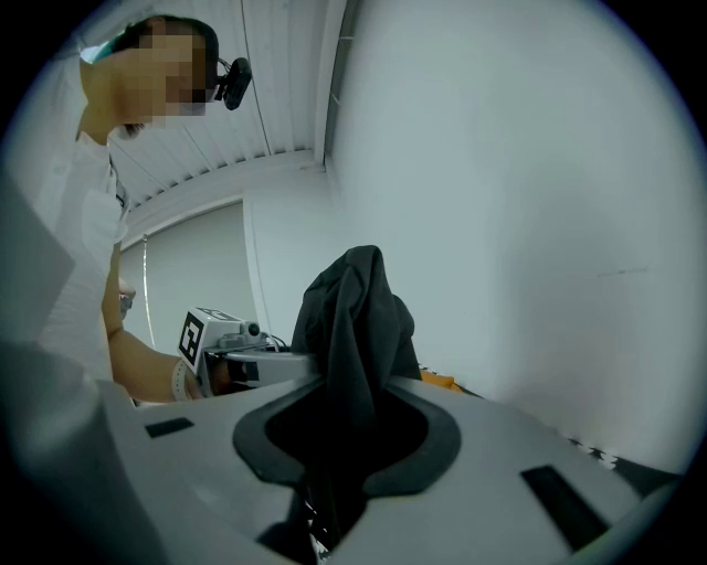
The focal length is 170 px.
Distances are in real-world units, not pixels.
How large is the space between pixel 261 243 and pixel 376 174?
1.260 m

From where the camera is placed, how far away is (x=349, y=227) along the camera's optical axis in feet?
4.913

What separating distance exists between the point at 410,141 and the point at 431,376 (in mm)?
913

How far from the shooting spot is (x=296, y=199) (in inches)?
63.98

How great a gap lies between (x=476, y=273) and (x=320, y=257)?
54.50 inches

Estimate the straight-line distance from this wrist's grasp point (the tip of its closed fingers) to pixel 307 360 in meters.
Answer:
0.048

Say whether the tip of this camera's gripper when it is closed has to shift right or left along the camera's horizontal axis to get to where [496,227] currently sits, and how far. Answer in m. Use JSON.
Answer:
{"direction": "right", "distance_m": 0.350}

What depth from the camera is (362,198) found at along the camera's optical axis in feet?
3.571

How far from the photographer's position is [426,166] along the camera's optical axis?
19.20 inches

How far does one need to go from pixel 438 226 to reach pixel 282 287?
137.1 centimetres

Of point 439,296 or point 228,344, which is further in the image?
point 439,296

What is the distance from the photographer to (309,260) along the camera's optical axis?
1569 millimetres

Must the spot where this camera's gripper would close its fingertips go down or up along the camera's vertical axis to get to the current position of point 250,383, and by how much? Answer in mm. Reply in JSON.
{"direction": "down", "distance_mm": 50}

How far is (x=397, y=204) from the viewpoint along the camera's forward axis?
72.7 centimetres

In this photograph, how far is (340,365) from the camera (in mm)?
83

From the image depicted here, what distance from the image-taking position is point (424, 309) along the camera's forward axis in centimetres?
66.9

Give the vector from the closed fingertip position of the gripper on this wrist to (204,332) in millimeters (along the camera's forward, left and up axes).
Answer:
(38, 158, -3)

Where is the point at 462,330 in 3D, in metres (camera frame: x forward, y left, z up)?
(0.482, -0.357, -0.158)

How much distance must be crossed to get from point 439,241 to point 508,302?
298 mm

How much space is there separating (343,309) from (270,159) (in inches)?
88.66

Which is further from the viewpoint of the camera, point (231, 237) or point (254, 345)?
point (231, 237)

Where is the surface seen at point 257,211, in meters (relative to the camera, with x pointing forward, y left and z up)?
(1.537, 1.012, 0.754)

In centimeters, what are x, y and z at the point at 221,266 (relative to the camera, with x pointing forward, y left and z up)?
(153.2, 144.2, 17.7)

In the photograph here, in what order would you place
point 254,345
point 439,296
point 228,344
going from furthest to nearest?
point 439,296, point 254,345, point 228,344

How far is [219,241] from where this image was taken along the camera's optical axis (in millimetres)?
1543

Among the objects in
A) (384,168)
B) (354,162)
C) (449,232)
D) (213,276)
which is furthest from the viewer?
(213,276)

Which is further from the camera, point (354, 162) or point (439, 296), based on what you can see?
point (354, 162)
